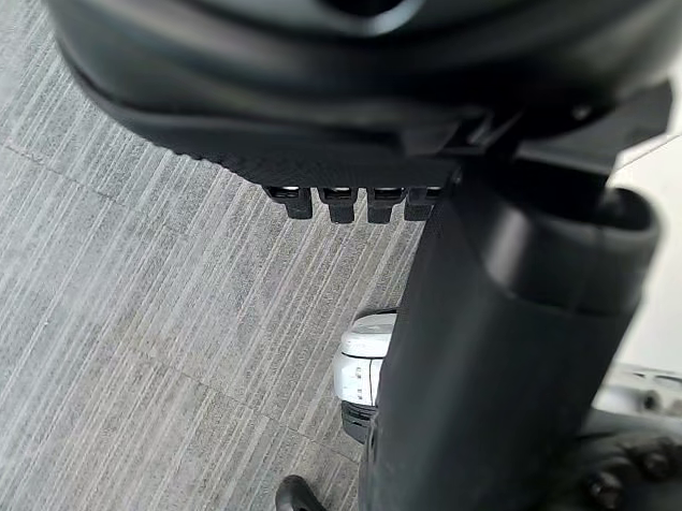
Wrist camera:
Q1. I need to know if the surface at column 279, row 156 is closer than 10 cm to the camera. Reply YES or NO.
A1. YES

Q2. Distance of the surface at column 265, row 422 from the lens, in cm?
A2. 58.9 cm

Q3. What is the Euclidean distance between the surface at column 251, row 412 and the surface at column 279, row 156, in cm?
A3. 63.2 cm

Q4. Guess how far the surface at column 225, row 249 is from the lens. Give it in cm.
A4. 63.9 cm

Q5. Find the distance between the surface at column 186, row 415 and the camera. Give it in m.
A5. 0.597 m

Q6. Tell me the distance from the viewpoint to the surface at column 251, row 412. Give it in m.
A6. 0.593 m

